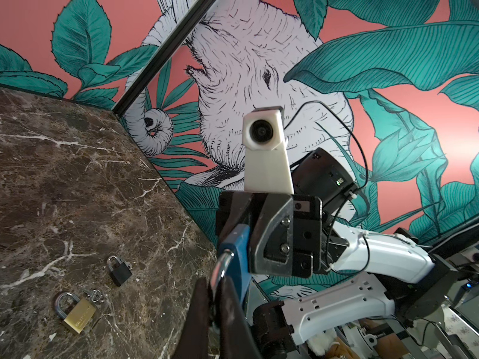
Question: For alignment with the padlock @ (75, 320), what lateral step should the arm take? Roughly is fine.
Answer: 7 in to the left

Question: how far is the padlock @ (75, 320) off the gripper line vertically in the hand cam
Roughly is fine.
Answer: 8 in down

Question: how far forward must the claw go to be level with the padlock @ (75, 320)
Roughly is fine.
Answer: Approx. 4 in

